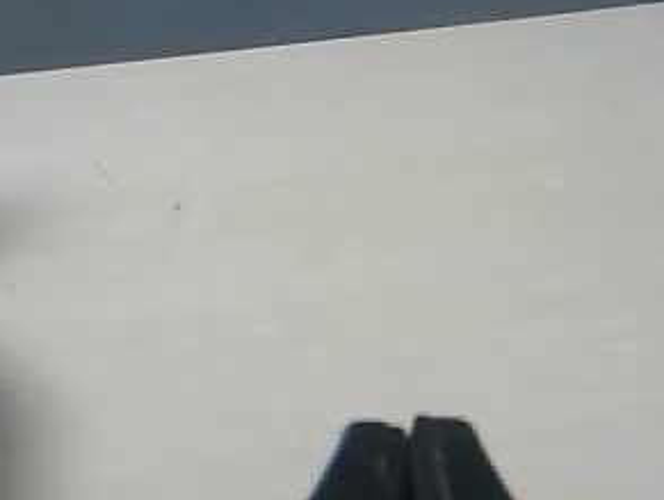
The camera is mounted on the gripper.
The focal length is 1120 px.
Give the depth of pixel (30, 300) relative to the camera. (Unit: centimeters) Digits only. 49.3
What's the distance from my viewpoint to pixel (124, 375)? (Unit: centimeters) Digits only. 44.3
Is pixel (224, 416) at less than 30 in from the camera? yes
